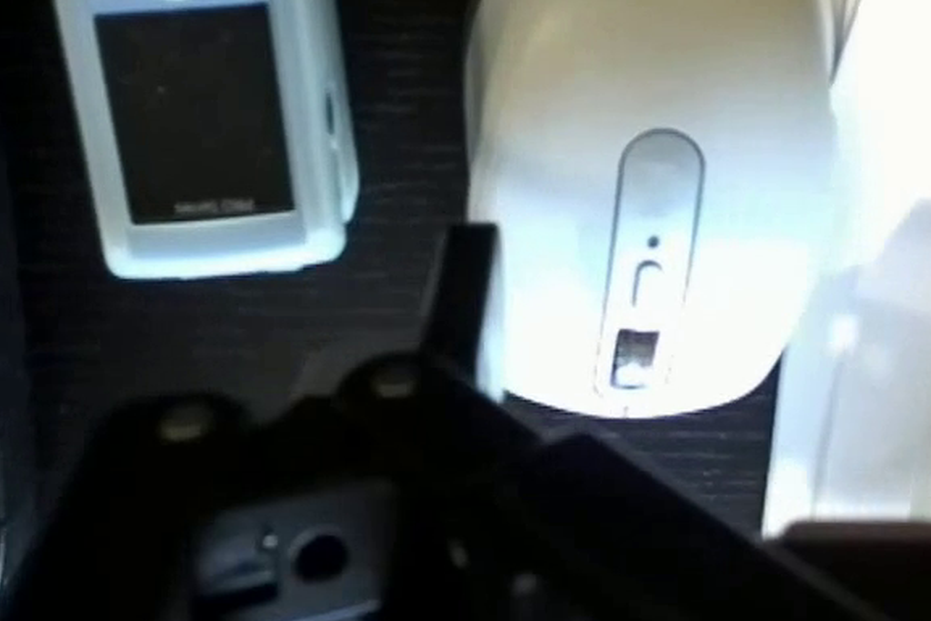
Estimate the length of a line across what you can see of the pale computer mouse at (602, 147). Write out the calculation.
Physical size ≈ 5.7 cm
Edge pixels: (470, 150), (833, 144)
Size in pixels = √((833 − 470)² + (150 − 144)²) = 363 px
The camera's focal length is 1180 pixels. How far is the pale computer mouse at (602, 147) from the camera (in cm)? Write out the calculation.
Depth = focal length × physical size ÷ size in pixels = 1180 × 5.7 ÷ 363 = 18.5 cm
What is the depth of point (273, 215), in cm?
18.0
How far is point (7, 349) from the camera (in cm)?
20.0
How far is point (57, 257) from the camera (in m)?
0.215
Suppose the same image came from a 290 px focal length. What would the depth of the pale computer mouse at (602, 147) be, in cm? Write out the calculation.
Depth = focal length × physical size ÷ size in pixels = 290 × 5.7 ÷ 363 = 4.6 cm
